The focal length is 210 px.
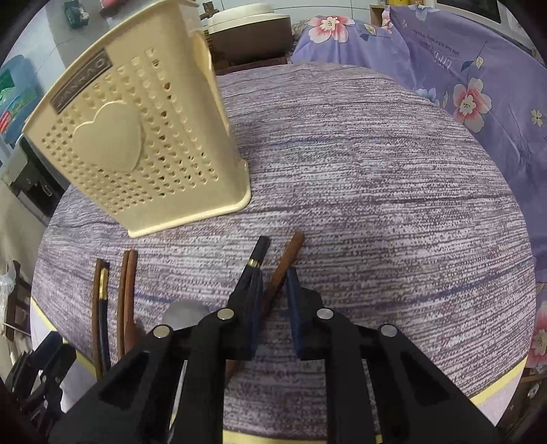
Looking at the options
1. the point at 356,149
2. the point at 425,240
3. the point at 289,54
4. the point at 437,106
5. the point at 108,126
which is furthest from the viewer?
the point at 289,54

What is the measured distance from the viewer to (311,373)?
0.095 metres

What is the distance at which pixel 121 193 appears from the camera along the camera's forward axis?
133 mm

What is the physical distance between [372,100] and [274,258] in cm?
25.1

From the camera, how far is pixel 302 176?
176mm

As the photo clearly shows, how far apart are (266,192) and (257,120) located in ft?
0.415

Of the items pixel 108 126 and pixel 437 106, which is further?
pixel 437 106

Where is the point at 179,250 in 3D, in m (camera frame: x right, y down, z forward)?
(-0.076, 0.024, 0.156)

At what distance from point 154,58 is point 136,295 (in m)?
0.169

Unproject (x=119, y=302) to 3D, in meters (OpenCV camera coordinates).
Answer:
(-0.132, 0.070, 0.133)

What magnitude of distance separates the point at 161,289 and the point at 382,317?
0.156m

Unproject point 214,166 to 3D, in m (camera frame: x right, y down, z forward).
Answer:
(-0.039, -0.036, 0.131)

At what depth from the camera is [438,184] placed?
14.3cm

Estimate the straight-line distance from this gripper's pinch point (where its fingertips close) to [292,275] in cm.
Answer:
2.0

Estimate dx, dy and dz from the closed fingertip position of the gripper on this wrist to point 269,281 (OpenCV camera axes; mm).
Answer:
(-4, 2, 1)

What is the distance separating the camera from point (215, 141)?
11.8cm

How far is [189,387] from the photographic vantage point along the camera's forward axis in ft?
0.139

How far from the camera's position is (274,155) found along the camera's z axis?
0.198 metres

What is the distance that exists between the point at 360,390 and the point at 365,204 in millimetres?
131

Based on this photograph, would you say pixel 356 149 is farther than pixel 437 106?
No

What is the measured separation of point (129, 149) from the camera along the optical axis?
0.101 meters

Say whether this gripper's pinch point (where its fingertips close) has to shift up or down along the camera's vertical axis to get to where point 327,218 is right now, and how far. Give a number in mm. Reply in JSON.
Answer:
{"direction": "up", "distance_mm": 38}

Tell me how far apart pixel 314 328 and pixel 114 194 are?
167mm

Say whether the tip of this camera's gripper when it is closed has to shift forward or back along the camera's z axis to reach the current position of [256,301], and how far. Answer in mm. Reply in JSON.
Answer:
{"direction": "back", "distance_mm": 40}

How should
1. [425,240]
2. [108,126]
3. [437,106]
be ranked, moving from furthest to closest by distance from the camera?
[437,106] > [425,240] > [108,126]

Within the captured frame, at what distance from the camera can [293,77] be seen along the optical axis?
319 mm
